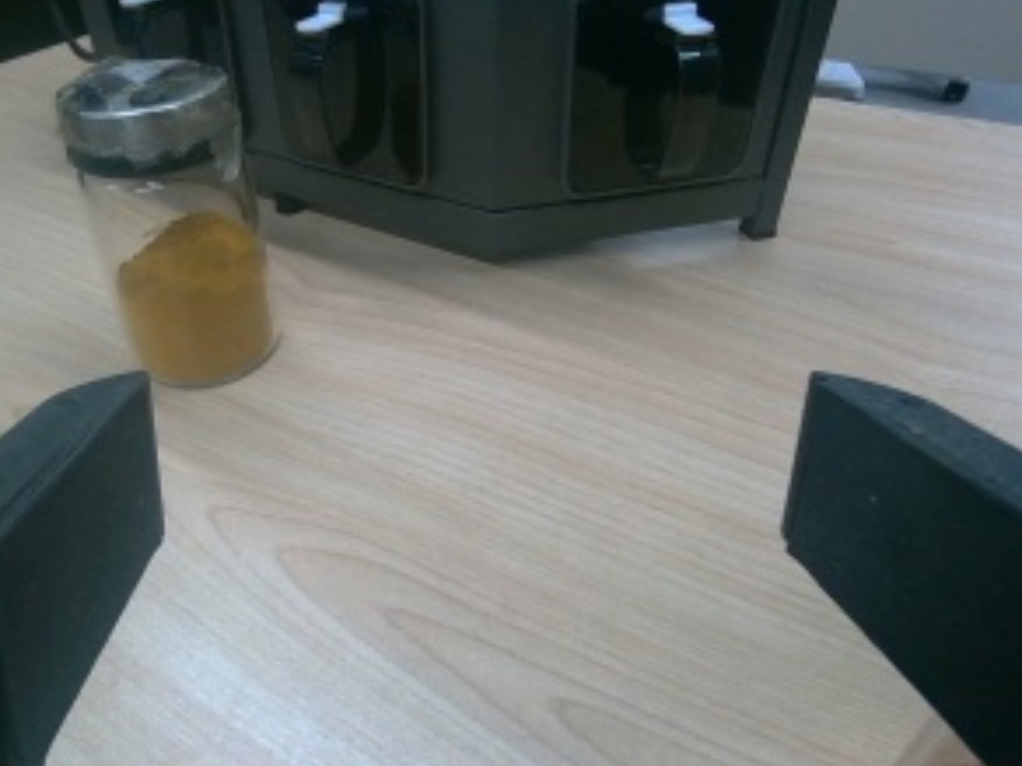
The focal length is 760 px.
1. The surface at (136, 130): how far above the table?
It's 101 millimetres up.
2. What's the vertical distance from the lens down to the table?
The camera is at 186 millimetres.
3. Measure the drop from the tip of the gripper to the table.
I'd estimate 109 millimetres.
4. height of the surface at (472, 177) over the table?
Its height is 46 millimetres.
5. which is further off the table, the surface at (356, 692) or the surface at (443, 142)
The surface at (443, 142) is higher.
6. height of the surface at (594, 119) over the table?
Its height is 69 millimetres.
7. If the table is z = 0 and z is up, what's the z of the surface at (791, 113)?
It's 63 millimetres up.
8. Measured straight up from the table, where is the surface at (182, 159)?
Its height is 90 millimetres.
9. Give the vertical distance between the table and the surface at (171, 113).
It's 105 millimetres up.
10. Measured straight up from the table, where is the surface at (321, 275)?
It's 0 millimetres up.
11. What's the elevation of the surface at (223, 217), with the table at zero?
It's 65 millimetres up.
